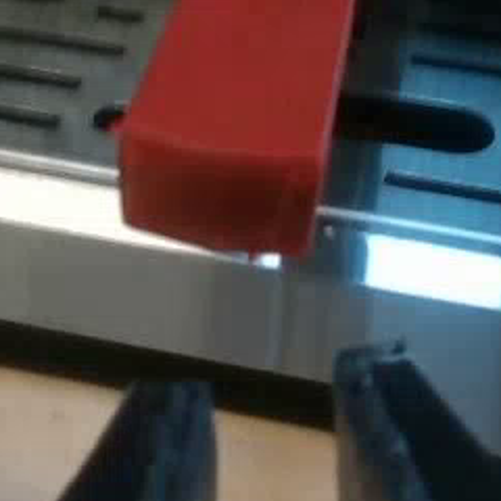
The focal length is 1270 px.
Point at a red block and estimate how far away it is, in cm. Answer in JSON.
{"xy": [228, 117], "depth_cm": 12.9}
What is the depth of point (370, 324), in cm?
25.9
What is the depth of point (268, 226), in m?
0.13
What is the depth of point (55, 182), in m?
0.27
